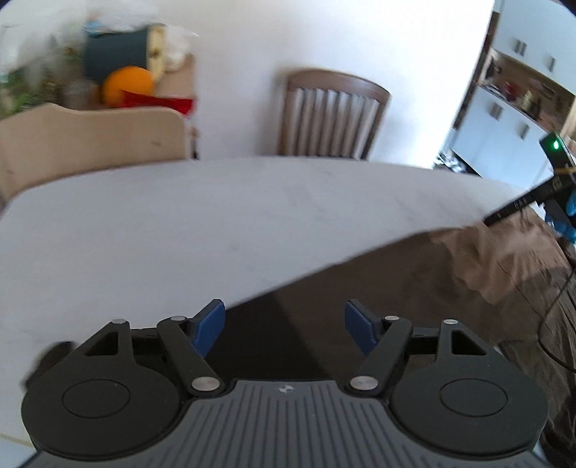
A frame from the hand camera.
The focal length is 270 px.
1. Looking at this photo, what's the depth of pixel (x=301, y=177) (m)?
Roughly 0.322 m.
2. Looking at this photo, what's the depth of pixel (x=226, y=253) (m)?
Roughly 0.224 m.
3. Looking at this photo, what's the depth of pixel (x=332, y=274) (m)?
Roughly 0.225 m.
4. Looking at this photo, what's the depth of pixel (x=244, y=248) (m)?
Roughly 0.232 m.
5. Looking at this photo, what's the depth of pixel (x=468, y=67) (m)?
Roughly 0.879 m.
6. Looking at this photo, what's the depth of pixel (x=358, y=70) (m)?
Roughly 0.837 m.
